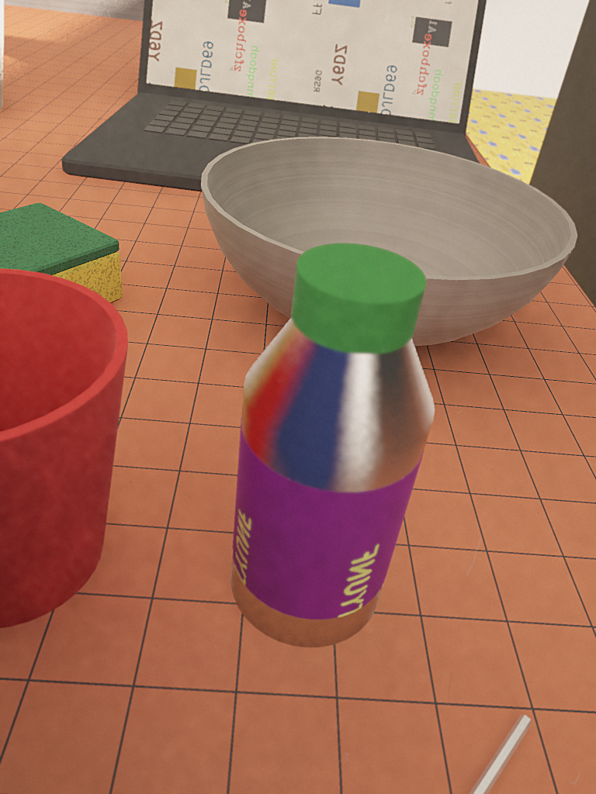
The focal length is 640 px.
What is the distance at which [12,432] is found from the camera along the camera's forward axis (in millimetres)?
139

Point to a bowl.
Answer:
[391, 214]

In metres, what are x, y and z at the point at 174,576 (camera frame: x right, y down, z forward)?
(-0.041, 0.059, 0.211)

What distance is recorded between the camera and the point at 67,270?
0.311 metres

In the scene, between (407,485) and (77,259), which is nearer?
(407,485)

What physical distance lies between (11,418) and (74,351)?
0.039 meters

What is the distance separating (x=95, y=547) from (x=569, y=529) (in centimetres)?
17.5

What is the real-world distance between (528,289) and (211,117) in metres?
0.433

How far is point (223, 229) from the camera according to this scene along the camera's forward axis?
0.965 feet

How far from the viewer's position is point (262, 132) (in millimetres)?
587

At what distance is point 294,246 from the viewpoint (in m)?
0.398

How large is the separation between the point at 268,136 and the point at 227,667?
50.4 cm

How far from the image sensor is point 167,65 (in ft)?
2.149

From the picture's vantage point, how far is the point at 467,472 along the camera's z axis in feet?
0.877

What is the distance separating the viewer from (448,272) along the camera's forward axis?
0.395 metres

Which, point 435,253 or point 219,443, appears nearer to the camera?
point 219,443

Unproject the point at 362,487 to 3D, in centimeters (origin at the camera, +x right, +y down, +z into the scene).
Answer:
(1.6, 2.2, 15.5)

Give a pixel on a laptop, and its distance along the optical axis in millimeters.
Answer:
(286, 82), 657 millimeters

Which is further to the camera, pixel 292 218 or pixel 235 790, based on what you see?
pixel 292 218
